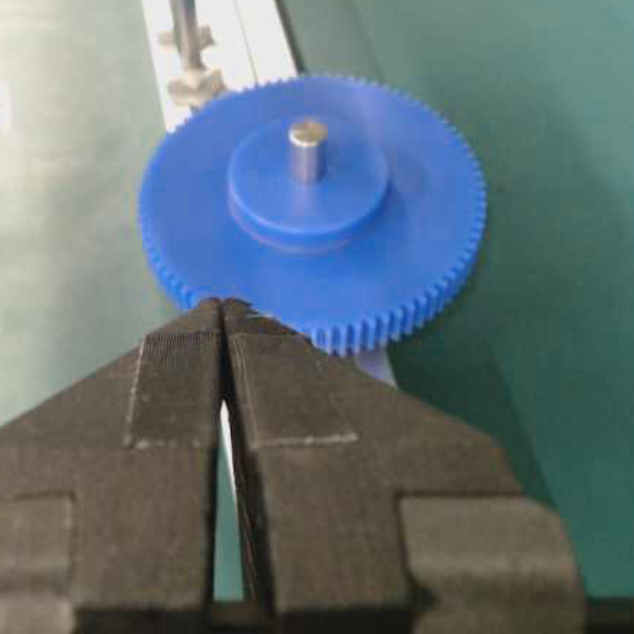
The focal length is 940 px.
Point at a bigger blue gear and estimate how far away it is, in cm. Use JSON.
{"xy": [314, 212], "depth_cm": 30.4}
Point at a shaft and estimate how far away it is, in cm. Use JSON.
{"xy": [179, 3], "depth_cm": 37.6}
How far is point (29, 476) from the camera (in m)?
0.085
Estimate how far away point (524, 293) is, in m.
0.348
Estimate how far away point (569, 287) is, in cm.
34.7
